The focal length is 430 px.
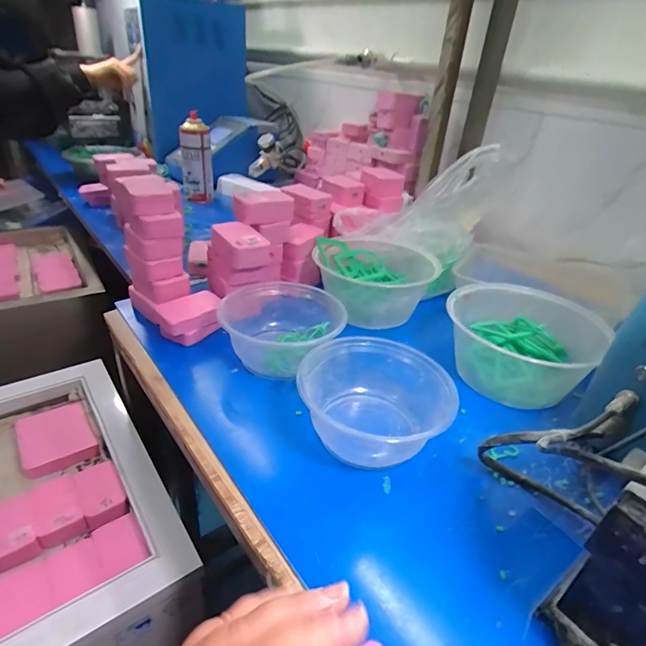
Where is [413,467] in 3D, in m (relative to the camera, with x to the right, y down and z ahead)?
(0.077, 0.123, 0.363)

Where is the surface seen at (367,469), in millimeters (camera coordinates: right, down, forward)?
(37, 123, 356)

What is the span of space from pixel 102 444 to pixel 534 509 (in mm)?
521

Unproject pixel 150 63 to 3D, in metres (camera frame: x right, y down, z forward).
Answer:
(-0.411, -0.617, 1.012)

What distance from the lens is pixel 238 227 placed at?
51.5 cm

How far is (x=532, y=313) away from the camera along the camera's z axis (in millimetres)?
497

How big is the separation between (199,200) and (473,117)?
593mm

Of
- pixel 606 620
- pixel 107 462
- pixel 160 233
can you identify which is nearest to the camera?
pixel 606 620

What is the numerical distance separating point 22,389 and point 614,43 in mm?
1003

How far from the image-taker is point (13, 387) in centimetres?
61.5

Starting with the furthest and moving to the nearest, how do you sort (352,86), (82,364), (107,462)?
(352,86)
(82,364)
(107,462)

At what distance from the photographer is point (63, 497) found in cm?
49.2

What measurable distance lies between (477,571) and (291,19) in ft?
4.36

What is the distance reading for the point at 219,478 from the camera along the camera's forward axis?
33.8cm

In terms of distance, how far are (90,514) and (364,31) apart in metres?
1.45

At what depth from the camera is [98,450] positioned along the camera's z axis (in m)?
0.57

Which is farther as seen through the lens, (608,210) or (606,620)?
(608,210)

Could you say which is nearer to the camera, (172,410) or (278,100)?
(172,410)

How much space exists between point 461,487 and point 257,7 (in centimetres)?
130.5

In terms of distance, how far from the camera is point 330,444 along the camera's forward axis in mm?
367

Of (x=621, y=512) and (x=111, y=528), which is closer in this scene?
(x=621, y=512)

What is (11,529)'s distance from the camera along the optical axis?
45.5cm

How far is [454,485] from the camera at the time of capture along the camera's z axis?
352mm
